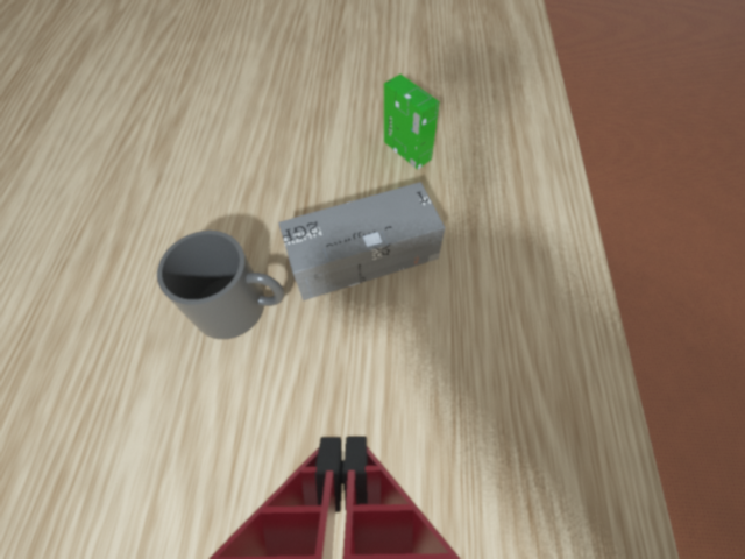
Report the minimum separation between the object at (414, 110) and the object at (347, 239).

About 74 millimetres

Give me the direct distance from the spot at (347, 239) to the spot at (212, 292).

About 164 millimetres

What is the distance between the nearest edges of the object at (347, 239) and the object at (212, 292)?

About 15 millimetres

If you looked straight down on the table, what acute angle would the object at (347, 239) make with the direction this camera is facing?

About 73 deg

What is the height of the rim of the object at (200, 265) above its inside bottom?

About 81 millimetres

